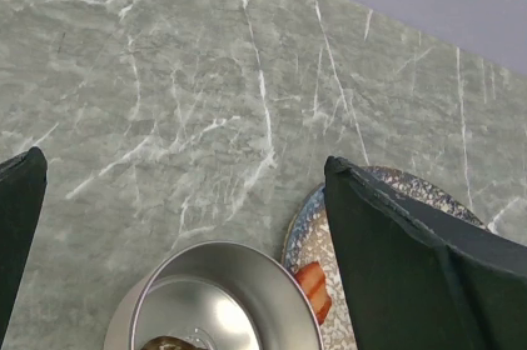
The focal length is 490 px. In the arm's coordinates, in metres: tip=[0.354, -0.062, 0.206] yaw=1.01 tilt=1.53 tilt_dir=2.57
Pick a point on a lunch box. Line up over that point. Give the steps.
Lunch box: at (218, 315)
Spot straight below the gripper: (52, 312)
Offset right in the image ~ 0.104 m
Offset up in the image ~ 0.009 m
Image right, in the arm's axes = (cos(yaw), sin(yaw)) = (cos(1.01), sin(1.01)) = (0.532, 0.847)
Image up, in the arm's axes = (-sin(yaw), cos(yaw)) = (-0.847, 0.532)
Move = offset right * image right + offset up * image up = 0.104 * (0.532, 0.847) + 0.009 * (-0.847, 0.532) = (0.048, 0.093) m
New position = tip + move = (0.354, -0.062) + (0.048, 0.093) = (0.402, 0.031) m
Distance to move = sqrt(0.048**2 + 0.093**2) = 0.105 m
Lined up before moving (within 0.02 m)? 0.105 >= 0.02, so no
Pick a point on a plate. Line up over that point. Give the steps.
Plate: at (307, 239)
Spot straight below the gripper: (52, 312)
Offset right in the image ~ 0.178 m
Offset up in the image ~ 0.073 m
Image right, in the arm's axes = (cos(yaw), sin(yaw)) = (cos(1.01), sin(1.01)) = (0.532, 0.847)
Image up, in the arm's axes = (-sin(yaw), cos(yaw)) = (-0.847, 0.532)
Move = offset right * image right + offset up * image up = 0.178 * (0.532, 0.847) + 0.073 * (-0.847, 0.532) = (0.033, 0.190) m
New position = tip + move = (0.354, -0.062) + (0.033, 0.190) = (0.387, 0.128) m
Distance to move = sqrt(0.033**2 + 0.190**2) = 0.193 m
Lined up before moving (within 0.02 m)? 0.193 >= 0.02, so no
